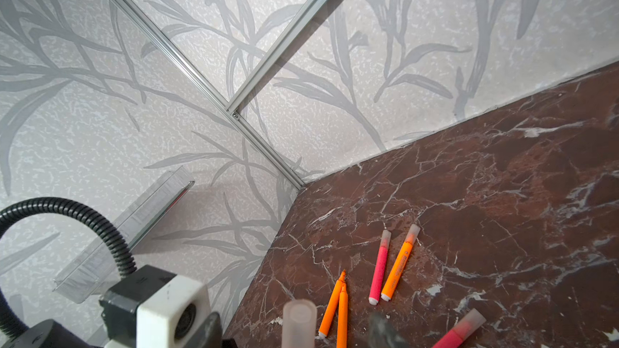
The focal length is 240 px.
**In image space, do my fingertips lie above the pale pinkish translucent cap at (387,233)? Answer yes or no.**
No.

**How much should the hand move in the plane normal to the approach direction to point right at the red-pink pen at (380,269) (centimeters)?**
The alignment correction needed for the red-pink pen at (380,269) in the gripper's frame is 15.8 centimeters to the right and 22.3 centimeters down.

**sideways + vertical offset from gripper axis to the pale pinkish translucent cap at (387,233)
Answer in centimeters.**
In gripper coordinates, pointing the fingers straight at the pale pinkish translucent cap at (387,233) calls for a shift of 18.9 centimeters to the right and 19.9 centimeters down.

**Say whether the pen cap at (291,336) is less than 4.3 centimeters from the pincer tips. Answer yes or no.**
Yes.

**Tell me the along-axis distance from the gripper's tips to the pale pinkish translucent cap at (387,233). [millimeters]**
313 millimeters ahead.

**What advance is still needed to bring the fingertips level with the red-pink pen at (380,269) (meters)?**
Looks like 0.250 meters.

